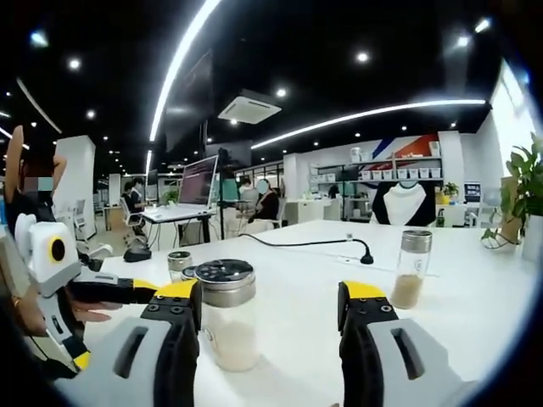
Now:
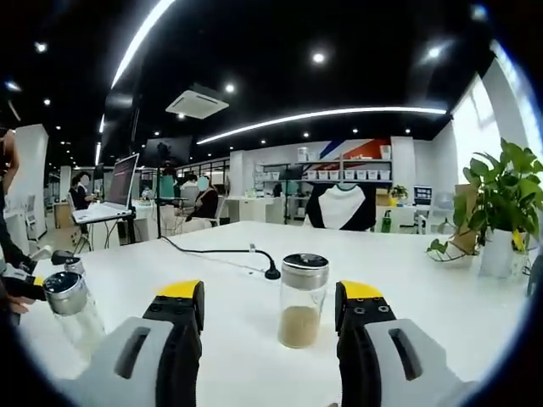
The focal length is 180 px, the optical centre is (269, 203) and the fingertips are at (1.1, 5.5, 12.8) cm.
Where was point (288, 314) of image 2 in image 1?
[401, 280]
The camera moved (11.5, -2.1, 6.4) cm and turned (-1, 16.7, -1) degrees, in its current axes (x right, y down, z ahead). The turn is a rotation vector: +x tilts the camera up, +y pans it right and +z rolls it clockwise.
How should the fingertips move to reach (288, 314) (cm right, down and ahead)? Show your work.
Match in image 1: (401, 280)
Lens distortion: too large to triangulate
Depth by eye: about 18.3 cm
Right of the camera: about 2.2 cm
Down from the camera: about 13.1 cm
Offset = (right, down, depth) - fingertips = (2.2, 13.1, 18.3) - (1.1, 5.5, 12.8) = (1.1, 7.6, 5.5) cm
If I closed now, would that point be between the fingertips? no
